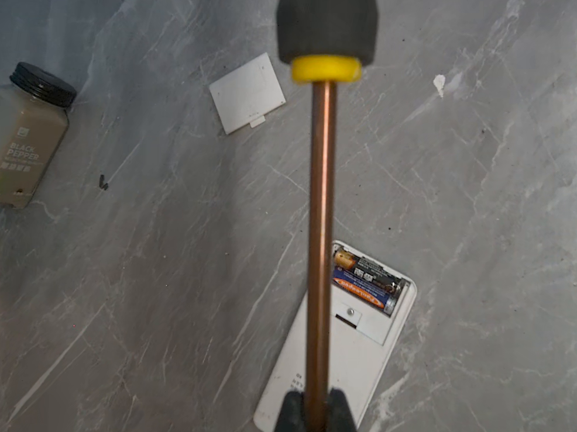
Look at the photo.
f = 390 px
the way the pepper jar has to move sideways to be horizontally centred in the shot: right.
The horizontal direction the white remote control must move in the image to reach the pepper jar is left.
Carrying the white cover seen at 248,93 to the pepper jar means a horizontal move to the left in the frame.
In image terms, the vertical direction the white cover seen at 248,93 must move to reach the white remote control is down.
